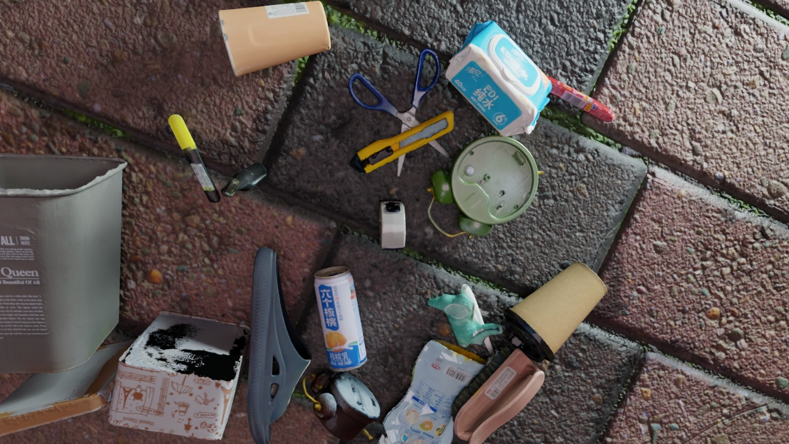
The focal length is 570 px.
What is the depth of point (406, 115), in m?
0.745
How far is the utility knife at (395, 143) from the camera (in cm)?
74.7
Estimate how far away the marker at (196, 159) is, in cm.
73.6
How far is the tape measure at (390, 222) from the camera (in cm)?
75.0
